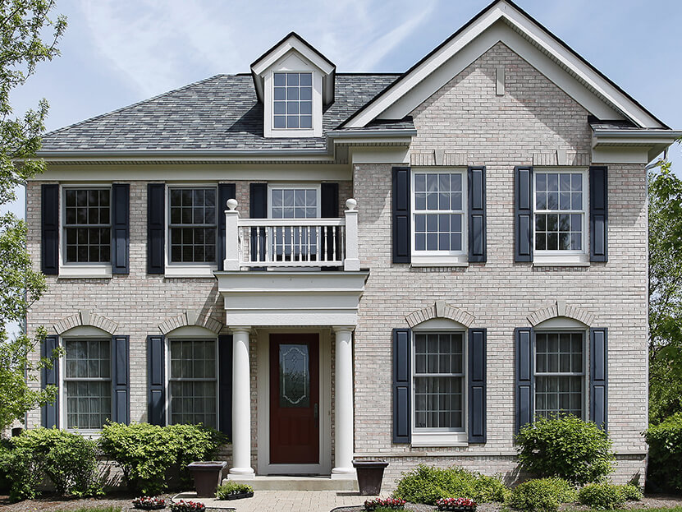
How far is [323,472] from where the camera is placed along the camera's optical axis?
14.4 metres

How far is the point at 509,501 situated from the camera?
11886 millimetres

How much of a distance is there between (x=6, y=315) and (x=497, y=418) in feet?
29.5

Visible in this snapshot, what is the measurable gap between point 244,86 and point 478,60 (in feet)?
20.1

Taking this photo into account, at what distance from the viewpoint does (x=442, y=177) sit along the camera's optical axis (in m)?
14.3

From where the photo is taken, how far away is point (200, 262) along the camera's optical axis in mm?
14642

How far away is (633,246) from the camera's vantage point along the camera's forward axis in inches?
560

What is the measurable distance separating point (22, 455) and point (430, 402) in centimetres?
771

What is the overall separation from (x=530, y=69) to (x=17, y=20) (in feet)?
30.7

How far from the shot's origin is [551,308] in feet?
46.2

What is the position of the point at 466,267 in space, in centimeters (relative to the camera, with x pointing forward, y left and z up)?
(1407, -246, -23)

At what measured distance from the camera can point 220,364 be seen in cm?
1433

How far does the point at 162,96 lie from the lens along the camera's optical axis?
668 inches

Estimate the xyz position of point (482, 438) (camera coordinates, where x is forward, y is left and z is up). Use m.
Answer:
(13.75, -2.72, -3.49)

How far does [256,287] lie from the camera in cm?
1336

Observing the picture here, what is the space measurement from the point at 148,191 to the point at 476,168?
21.8 ft

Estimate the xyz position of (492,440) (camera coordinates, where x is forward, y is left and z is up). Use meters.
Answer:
(13.79, -2.90, -3.55)

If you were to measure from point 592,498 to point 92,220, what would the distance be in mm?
10845
